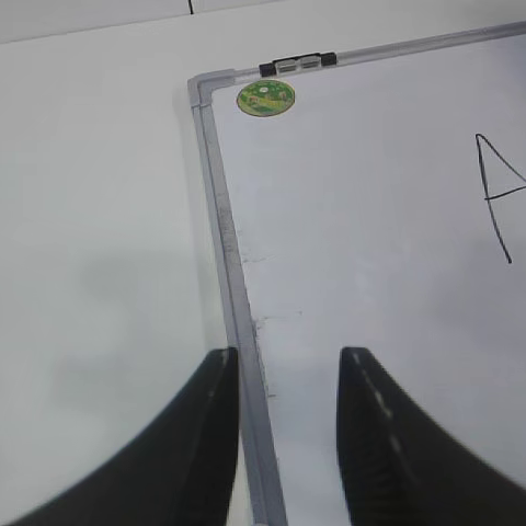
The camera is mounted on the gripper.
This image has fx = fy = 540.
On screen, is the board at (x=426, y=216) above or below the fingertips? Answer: above
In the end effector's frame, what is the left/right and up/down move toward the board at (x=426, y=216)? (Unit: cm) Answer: right by 10.5 centimeters, down by 4.7 centimeters
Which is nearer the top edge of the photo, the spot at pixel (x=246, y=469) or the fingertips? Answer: the fingertips
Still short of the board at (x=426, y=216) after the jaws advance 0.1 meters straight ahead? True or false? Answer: true
